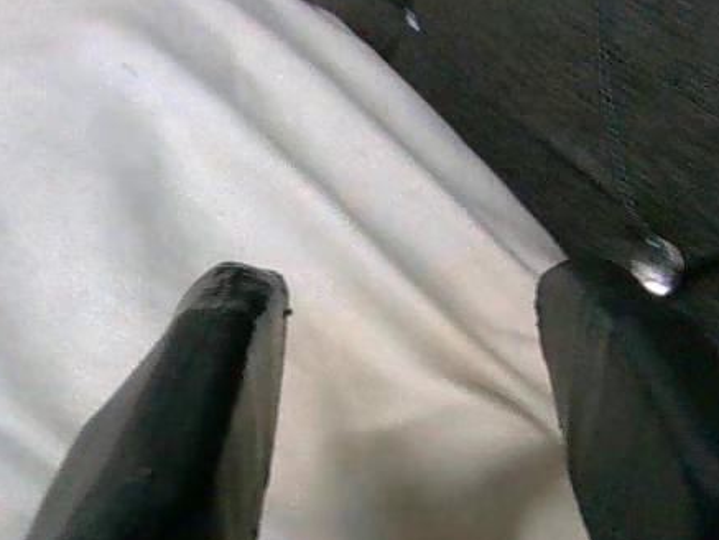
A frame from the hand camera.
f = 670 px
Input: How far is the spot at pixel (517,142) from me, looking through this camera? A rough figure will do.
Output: The spot at pixel (517,142) is at a depth of 0.26 m.
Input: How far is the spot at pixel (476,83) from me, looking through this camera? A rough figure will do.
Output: The spot at pixel (476,83) is at a depth of 0.29 m.
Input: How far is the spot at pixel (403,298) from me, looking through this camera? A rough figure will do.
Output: The spot at pixel (403,298) is at a depth of 0.15 m.
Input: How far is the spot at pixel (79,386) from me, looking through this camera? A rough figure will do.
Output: The spot at pixel (79,386) is at a depth of 0.13 m.
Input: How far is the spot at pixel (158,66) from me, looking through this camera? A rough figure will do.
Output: The spot at pixel (158,66) is at a depth of 0.23 m.
